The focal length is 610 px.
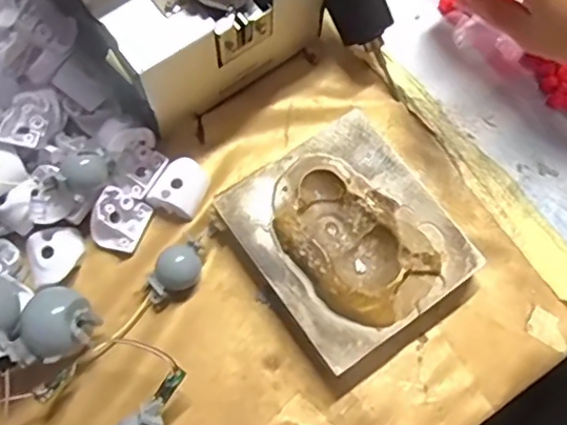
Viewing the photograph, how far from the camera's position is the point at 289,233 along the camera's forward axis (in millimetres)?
325

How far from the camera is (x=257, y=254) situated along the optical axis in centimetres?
32.8

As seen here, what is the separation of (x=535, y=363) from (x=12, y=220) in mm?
299

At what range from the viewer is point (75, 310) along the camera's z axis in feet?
1.030

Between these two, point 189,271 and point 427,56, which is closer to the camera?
point 189,271

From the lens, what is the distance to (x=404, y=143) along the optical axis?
379 millimetres

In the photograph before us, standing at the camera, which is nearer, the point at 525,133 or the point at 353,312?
the point at 353,312

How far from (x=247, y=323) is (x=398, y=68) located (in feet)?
0.617

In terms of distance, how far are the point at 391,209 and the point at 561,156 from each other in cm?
12.4

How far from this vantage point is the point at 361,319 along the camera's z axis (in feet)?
1.027

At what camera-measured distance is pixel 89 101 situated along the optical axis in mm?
367

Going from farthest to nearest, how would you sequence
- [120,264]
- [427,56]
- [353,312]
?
[427,56]
[120,264]
[353,312]

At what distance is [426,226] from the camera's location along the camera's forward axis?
334 mm

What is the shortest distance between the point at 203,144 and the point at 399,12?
163mm

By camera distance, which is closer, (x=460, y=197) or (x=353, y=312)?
(x=353, y=312)

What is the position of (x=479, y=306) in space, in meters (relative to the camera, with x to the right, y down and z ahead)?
(0.110, 0.053, 0.345)

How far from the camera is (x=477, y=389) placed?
0.330 meters

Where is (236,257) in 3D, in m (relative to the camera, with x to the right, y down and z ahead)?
(-0.027, 0.026, 0.352)

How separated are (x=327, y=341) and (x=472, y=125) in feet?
0.540

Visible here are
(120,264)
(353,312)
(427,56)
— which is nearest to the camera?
(353,312)

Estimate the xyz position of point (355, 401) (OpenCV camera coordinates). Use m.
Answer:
(0.038, 0.101, 0.328)

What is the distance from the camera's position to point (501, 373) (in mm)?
333

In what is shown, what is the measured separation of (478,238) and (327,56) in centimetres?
14.9
